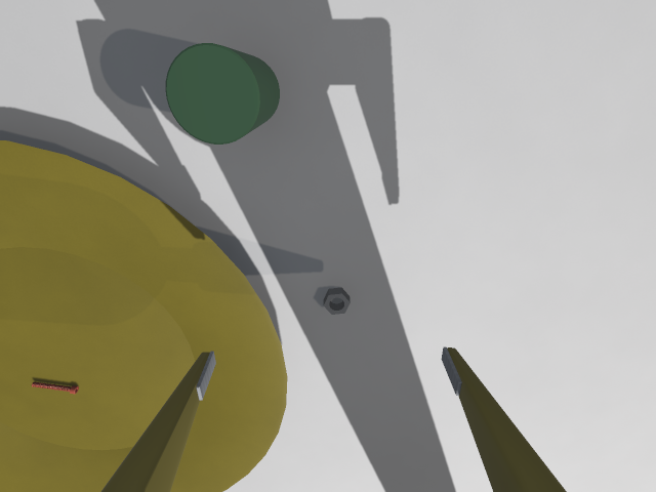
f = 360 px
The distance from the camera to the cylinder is 11.1 cm.
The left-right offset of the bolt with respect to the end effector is 16.7 cm to the left.
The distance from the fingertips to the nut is 6.0 cm.
